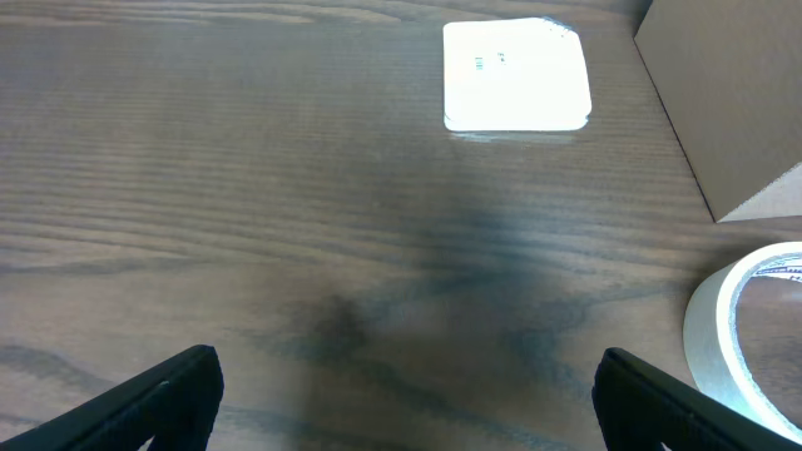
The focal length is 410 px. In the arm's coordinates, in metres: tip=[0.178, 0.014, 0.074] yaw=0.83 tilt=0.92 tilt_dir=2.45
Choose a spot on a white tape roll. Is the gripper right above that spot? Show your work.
White tape roll: at (722, 376)
Where the gripper would land: (413, 396)
Error right in the image ≈ 0.121 m
Error up in the image ≈ 0.006 m
Image right, in the arm's axes = (cos(yaw), sin(yaw)) = (cos(0.83), sin(0.83)) = (0.675, 0.738)
Image up, in the arm's axes = (-sin(yaw), cos(yaw)) = (-0.738, 0.675)
Move = error right * image right + error up * image up = 0.121 * (0.675, 0.738) + 0.006 * (-0.738, 0.675) = (0.077, 0.093) m
Goal = tip + move = (0.178, 0.014) + (0.077, 0.093) = (0.255, 0.107) m
Length of the move = sqrt(0.077^2 + 0.093^2) = 0.121 m
Lined up (within 0.02 m)? 0.121 >= 0.02, so no
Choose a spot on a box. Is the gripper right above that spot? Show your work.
Box: at (719, 45)
Where the gripper would land: (413, 396)
Error right in the image ≈ 0.142 m
Error up in the image ≈ 0.145 m
Image right, in the arm's axes = (cos(yaw), sin(yaw)) = (cos(0.83), sin(0.83)) = (0.675, 0.738)
Image up, in the arm's axes = (-sin(yaw), cos(yaw)) = (-0.738, 0.675)
Move = error right * image right + error up * image up = 0.142 * (0.675, 0.738) + 0.145 * (-0.738, 0.675) = (-0.011, 0.203) m
Goal = tip + move = (0.178, 0.014) + (-0.011, 0.203) = (0.167, 0.217) m
Length of the move = sqrt((-0.011)^2 + 0.203^2) = 0.203 m
Lined up (within 0.02 m)? 0.203 >= 0.02, so no
